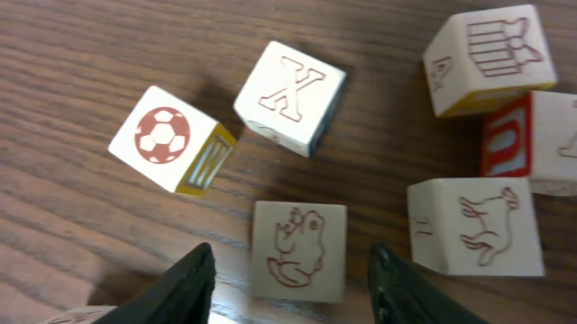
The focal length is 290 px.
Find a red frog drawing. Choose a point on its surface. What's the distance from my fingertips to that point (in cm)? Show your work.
Where the fingertips would meet: pixel (285, 267), depth ≈ 9.5 cm
Red frog drawing: pixel (293, 268), depth ≈ 9.2 cm
Forward = object depth − fingertip depth = 9.2 − 9.5 = -0.3 cm
Right of the fingertips ≈ 0.3 cm
Down from the fingertips ≈ -0.1 cm
Total distance = √(forward² + right² + down²) = √((-0.3)² + 0.3² + (-0.1)²) = 0.4 cm
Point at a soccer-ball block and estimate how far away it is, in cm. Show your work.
Pixel: (173, 143)
Edge pixels: (130, 114), (215, 171)
Span in pixels = √((215 − 130)² + (171 − 114)²) = 102 px
Real span ≈ 3.8 cm
Distance from the camera = focal length × real span / span in pixels = 290 × 3.8 / 102 = 10.8 cm
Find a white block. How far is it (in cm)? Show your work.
Pixel: (471, 214)
Edge pixels: (476, 178), (476, 274)
Span in pixels = 274 − 178 = 96 px
Real span ≈ 2.9 cm
Distance from the camera = focal length × real span / span in pixels = 290 × 2.9 / 96 = 8.8 cm
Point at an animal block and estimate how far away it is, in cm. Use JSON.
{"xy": [488, 62], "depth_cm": 10.0}
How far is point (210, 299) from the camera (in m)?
0.092
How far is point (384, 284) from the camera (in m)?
0.080
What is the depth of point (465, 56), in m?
0.102
